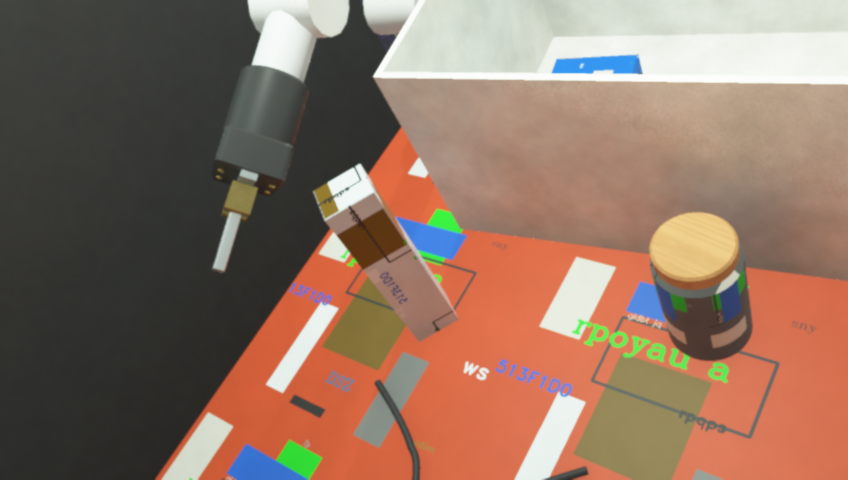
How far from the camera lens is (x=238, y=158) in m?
0.590

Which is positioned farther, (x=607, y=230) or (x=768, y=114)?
(x=607, y=230)

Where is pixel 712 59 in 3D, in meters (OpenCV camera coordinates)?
(0.309, -0.193, 0.819)

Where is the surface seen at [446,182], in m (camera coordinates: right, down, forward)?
(0.022, -0.056, 0.750)

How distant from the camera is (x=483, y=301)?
2.455 feet

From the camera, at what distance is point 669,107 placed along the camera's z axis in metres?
0.544

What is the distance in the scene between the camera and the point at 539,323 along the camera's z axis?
0.709 meters

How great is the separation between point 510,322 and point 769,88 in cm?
32.1

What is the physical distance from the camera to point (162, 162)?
101.5 cm

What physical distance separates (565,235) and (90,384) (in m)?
0.661

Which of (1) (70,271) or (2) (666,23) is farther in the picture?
(1) (70,271)

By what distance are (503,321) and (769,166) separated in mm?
278

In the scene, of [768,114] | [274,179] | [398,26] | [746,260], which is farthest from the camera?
[398,26]

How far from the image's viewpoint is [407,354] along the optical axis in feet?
2.445

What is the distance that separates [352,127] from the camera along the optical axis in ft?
4.223

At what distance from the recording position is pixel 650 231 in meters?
0.678

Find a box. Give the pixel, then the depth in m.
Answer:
[385,252], 0.651 m

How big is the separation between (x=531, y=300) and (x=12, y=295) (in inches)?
23.94
